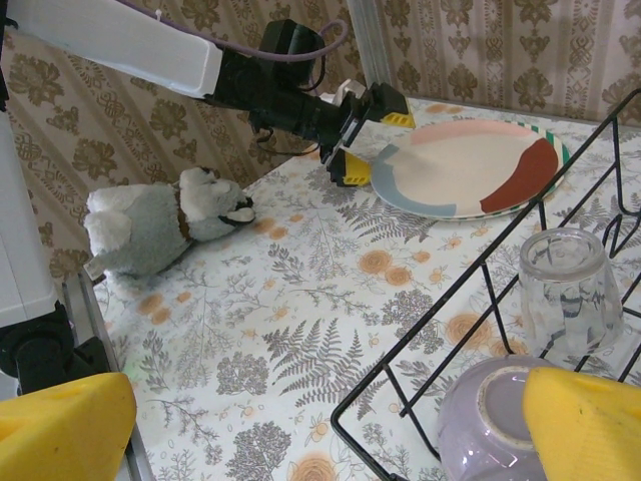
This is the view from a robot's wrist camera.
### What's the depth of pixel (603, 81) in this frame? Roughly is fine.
The depth is 56 centimetres.

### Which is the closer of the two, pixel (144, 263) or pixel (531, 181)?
Pixel (531, 181), by the look of it.

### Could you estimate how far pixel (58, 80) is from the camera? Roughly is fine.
58 centimetres, roughly.

